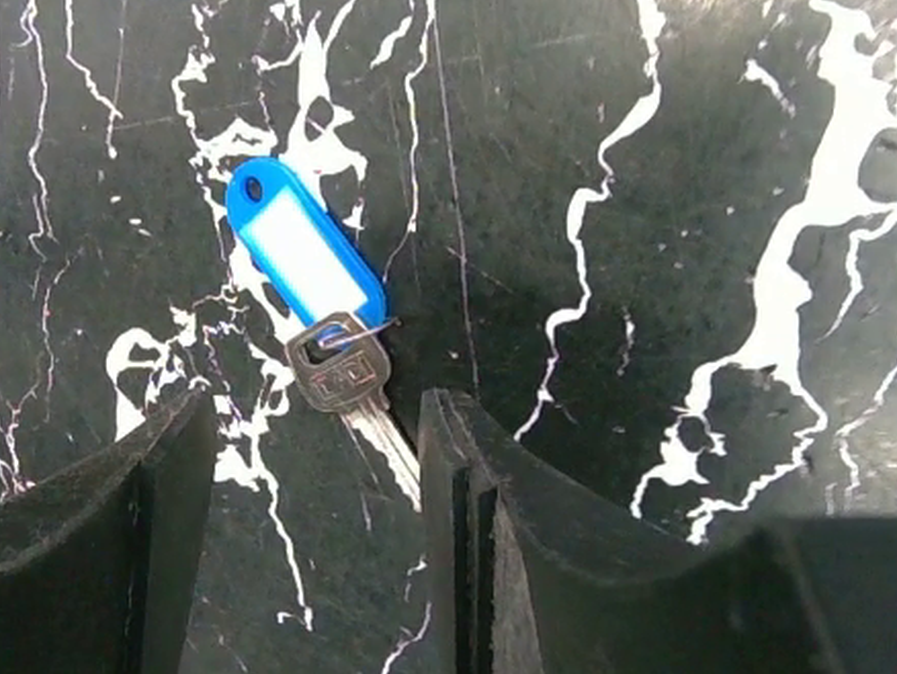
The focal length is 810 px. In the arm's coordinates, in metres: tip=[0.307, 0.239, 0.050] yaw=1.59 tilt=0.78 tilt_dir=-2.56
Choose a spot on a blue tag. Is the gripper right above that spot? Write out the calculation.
Blue tag: at (314, 269)
Where the gripper would land: (389, 356)
Error right in the image: about -0.018 m
Error up in the image: about 0.018 m
Image right, in the arm's axes = (cos(yaw), sin(yaw)) = (cos(1.59), sin(1.59)) = (-0.019, 1.000)
Image up, in the arm's axes = (-sin(yaw), cos(yaw)) = (-1.000, -0.019)
Move = error right * image right + error up * image up = -0.018 * (-0.019, 1.000) + 0.018 * (-1.000, -0.019) = (-0.018, -0.018) m
Goal = tip + move = (0.307, 0.239) + (-0.018, -0.018) = (0.289, 0.221) m
Length of the move = sqrt((-0.018)^2 + (-0.018)^2) = 0.025 m
Lined up (within 0.02 m)? 0.025 >= 0.02, so no
